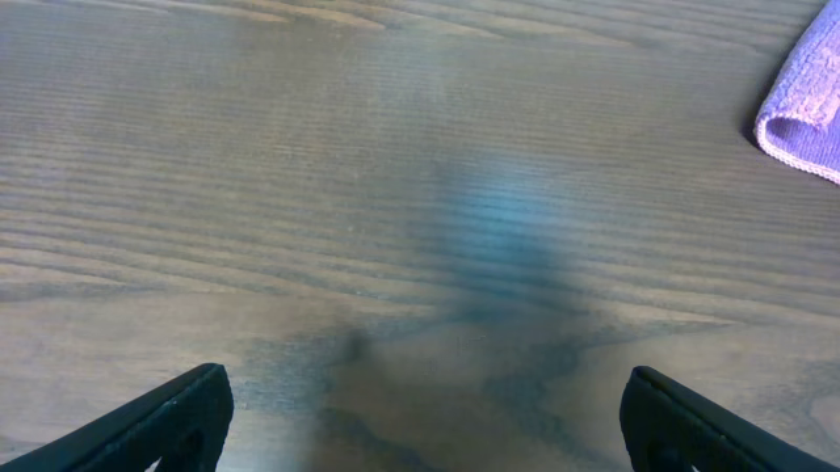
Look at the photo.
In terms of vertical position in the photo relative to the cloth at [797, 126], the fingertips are further down.
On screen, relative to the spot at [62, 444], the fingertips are higher.
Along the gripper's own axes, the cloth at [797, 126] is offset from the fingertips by 21.4 centimeters to the right, 2.3 centimeters up and 17.4 centimeters forward.
